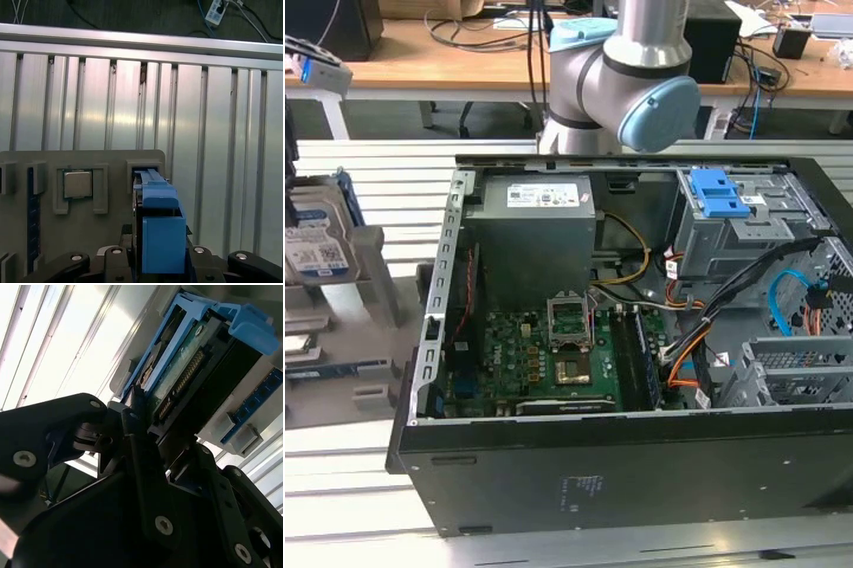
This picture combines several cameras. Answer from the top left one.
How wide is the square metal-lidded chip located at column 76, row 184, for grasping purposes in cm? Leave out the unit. 3.2
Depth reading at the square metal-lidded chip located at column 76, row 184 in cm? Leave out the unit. 27.7
